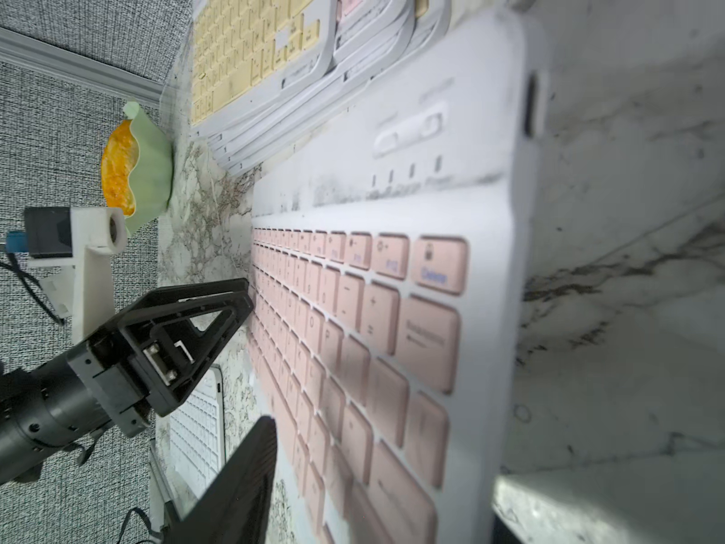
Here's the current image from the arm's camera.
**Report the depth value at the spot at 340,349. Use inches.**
3.6

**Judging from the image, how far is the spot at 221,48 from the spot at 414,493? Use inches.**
12.4

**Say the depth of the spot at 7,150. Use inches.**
20.8

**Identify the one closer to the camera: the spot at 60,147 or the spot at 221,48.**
spot at 221,48

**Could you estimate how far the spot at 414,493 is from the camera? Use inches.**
2.3

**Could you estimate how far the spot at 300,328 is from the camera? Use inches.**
5.1

